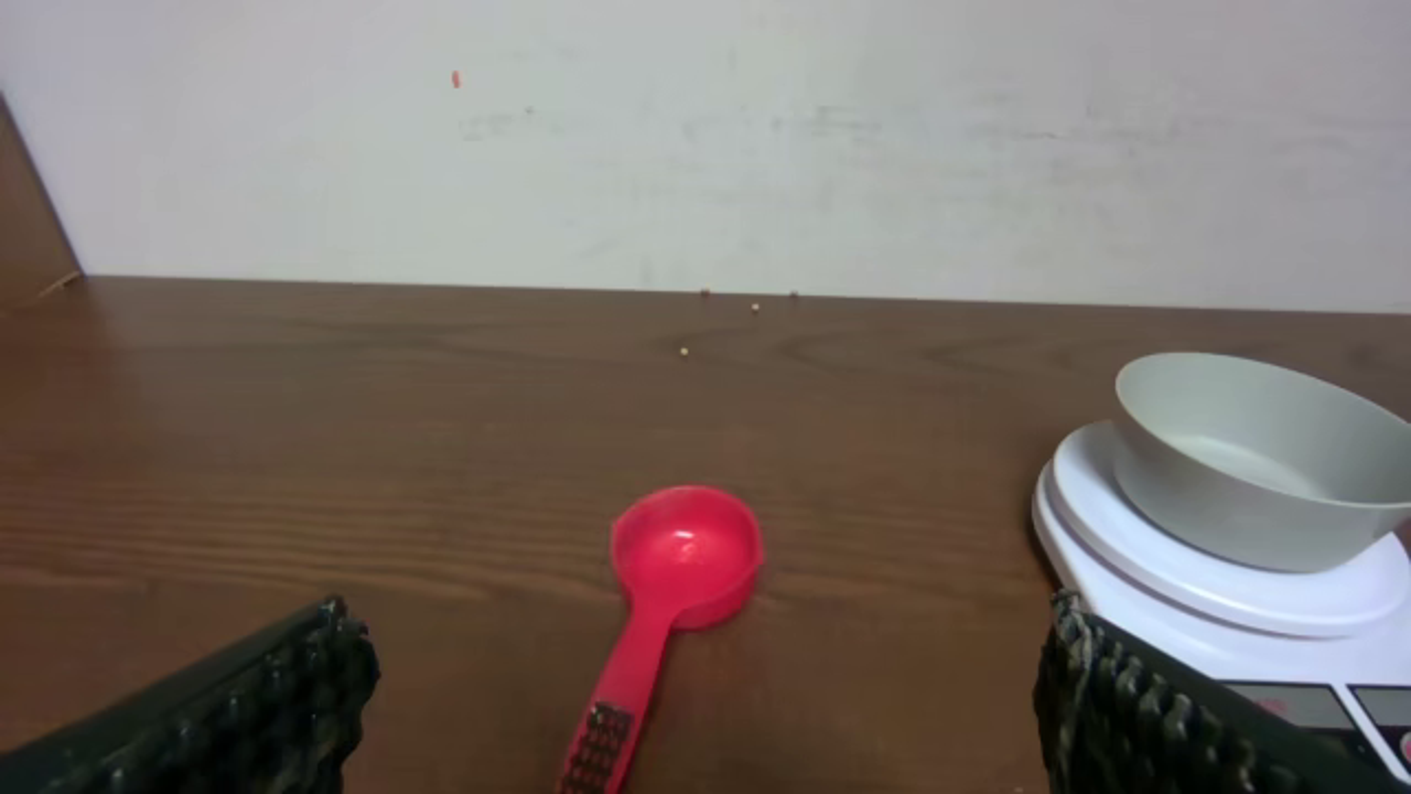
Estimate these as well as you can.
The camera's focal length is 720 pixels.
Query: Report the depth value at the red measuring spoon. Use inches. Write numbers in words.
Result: thirteen inches
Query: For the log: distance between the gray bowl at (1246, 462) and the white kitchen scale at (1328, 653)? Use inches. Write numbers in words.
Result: four inches
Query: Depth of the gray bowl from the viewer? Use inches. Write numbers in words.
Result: fourteen inches
